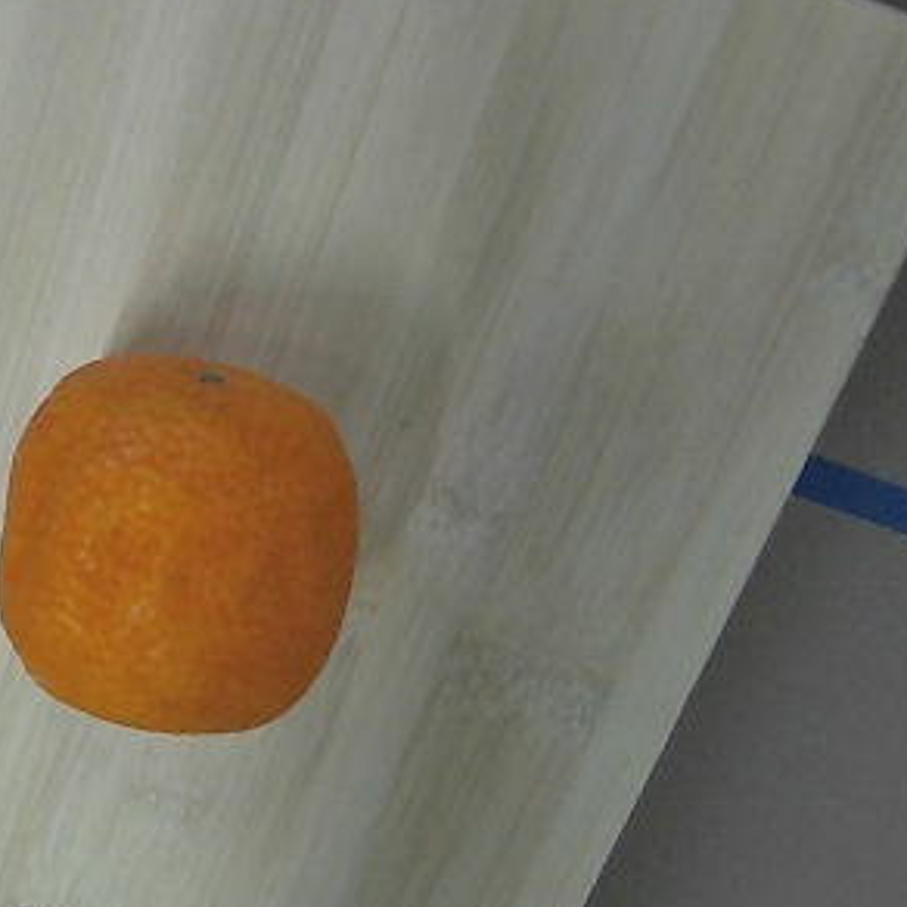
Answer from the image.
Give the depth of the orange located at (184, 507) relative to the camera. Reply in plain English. Looks like 0.249 m.
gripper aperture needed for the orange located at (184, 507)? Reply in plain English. Roughly 0.065 m.
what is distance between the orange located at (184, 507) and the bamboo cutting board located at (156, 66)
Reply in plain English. My estimate is 0.093 m.
